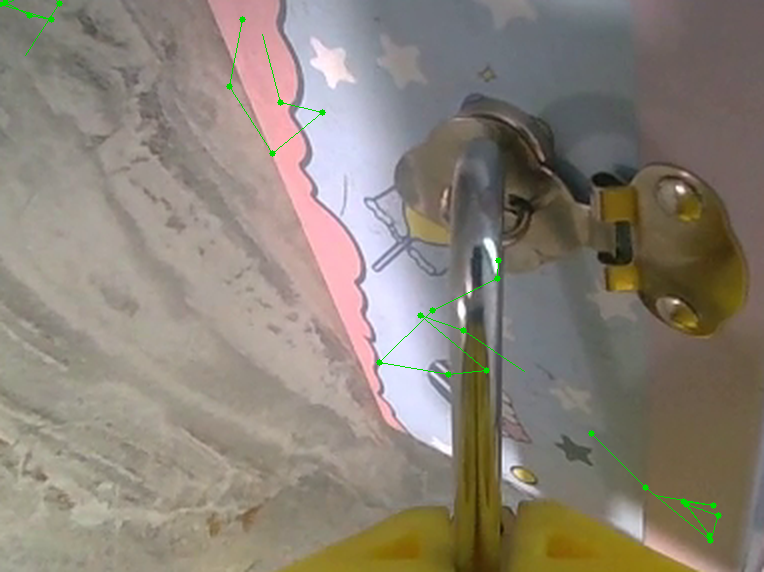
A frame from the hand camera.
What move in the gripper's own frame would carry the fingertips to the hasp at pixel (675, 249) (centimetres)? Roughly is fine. Right 2 centimeters, then up 4 centimeters, then forward 0 centimeters
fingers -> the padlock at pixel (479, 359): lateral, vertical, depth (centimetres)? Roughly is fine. Right 0 centimeters, then up 3 centimeters, then back 1 centimeter
